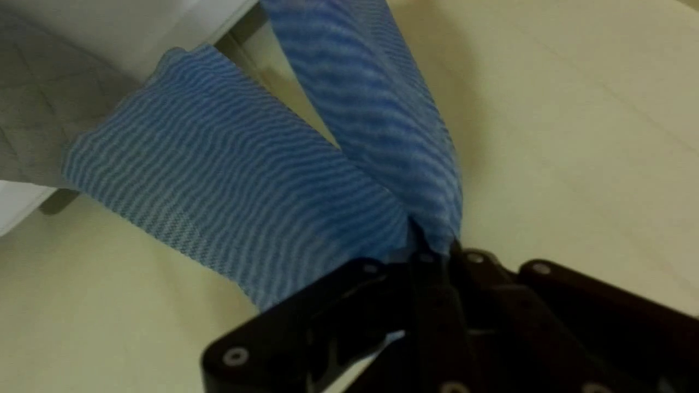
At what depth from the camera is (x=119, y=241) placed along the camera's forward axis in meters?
0.558

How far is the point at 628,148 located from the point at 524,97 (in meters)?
0.101

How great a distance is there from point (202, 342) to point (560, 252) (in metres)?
0.377

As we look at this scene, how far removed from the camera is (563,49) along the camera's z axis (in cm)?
38.9

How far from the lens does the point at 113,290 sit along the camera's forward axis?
531 mm

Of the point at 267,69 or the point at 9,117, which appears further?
the point at 267,69

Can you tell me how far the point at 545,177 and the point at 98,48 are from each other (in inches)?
17.91

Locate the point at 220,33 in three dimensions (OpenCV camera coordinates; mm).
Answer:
(-155, -195, 472)

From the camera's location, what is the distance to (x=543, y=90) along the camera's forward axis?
1.263 ft

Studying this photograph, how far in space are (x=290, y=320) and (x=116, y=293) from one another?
0.531 metres

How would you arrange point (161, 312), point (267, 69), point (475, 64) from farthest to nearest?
point (267, 69) → point (161, 312) → point (475, 64)

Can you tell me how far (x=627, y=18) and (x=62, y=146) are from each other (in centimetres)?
59.1

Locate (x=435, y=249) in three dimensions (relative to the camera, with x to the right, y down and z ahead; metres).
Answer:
(0.029, 0.018, 0.136)

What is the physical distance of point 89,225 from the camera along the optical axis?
0.597 meters

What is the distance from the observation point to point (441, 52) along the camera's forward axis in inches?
17.58

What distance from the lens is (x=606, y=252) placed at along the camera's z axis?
0.322 meters

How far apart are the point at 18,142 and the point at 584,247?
21.51 inches

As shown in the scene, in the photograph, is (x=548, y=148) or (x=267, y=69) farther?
(x=267, y=69)

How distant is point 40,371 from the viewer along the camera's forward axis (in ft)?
1.758

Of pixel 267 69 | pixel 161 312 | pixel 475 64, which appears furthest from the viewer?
pixel 267 69

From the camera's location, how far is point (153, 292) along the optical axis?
502 mm

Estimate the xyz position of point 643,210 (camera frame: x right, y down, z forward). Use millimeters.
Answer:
(232, 10, 319)

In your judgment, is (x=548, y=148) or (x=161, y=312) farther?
(x=161, y=312)
